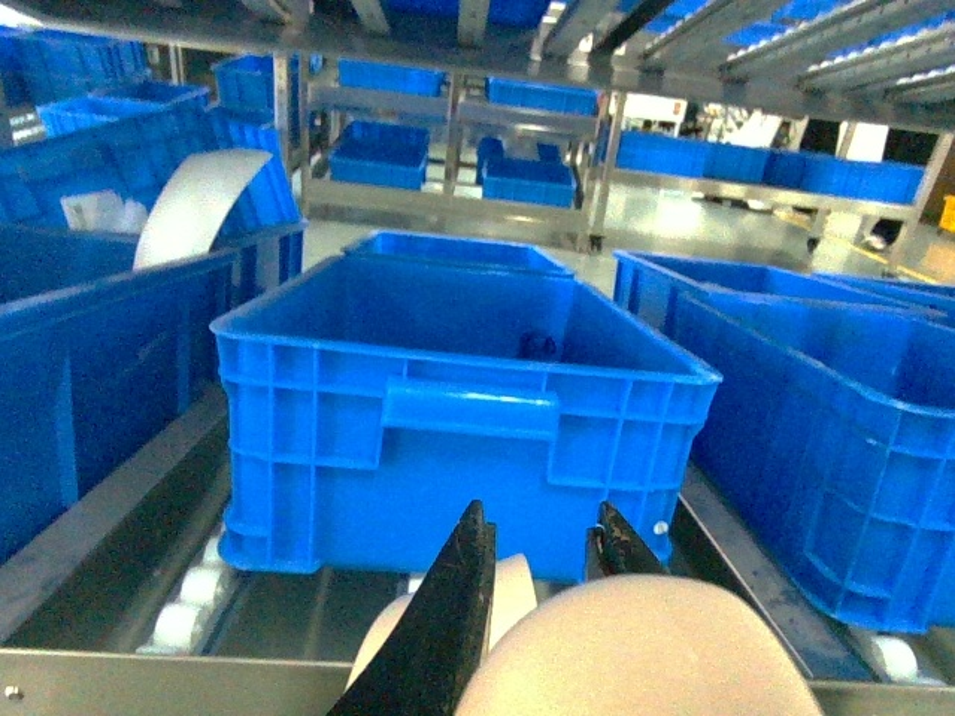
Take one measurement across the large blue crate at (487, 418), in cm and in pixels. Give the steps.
Actual size: about 29.1 cm
Opposite edges: (231, 411), (699, 425)
Size in the image = sqrt((699 - 231)^2 + (425 - 411)^2) = 468 px
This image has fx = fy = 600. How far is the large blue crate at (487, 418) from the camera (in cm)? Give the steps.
Depth = focal length * actual size / size in the image = 600 * 29.1 / 468 = 37.3 cm
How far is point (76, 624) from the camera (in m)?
0.355
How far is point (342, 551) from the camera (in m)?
0.398
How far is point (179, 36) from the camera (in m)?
0.916
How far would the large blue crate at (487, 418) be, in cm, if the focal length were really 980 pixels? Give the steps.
Depth = focal length * actual size / size in the image = 980 * 29.1 / 468 = 60.9 cm
